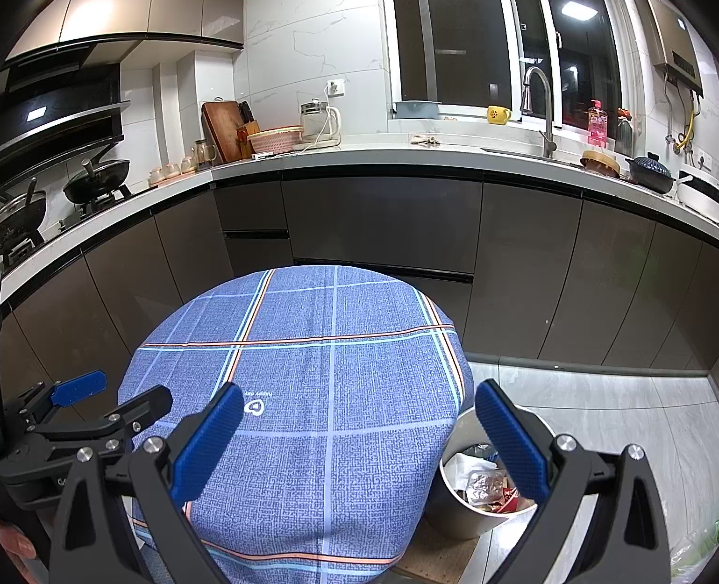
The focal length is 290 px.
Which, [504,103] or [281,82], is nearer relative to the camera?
[504,103]

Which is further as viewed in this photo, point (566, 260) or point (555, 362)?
point (555, 362)

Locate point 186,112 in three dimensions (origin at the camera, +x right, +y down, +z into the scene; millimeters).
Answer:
(-968, -1013, 1159)

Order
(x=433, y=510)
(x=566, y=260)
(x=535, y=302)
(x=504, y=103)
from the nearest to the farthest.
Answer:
(x=433, y=510) < (x=566, y=260) < (x=535, y=302) < (x=504, y=103)

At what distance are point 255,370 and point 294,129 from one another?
49.09 inches

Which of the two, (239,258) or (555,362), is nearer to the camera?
(555,362)

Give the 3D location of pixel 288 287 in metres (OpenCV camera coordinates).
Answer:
(-0.147, -0.010, 0.581)

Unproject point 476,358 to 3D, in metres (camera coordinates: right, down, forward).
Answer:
(0.478, 0.268, 1.087)

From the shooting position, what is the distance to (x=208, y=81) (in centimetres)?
111.6

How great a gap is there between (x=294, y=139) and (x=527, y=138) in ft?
3.719

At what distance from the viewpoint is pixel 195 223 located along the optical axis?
39.72 inches

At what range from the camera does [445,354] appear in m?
0.380

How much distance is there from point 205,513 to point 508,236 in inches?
37.64

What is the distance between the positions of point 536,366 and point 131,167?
2185 millimetres

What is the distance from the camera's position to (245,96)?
4.377 feet

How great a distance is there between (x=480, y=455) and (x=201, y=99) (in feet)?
6.110

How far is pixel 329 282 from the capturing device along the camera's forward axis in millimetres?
586

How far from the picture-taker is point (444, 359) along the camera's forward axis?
373 mm

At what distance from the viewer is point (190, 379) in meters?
0.364

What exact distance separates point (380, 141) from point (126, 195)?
119.2 cm

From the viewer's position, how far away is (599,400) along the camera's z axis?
801mm

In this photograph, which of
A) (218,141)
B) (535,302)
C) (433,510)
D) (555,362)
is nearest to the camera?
(433,510)

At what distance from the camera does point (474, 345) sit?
1060 millimetres
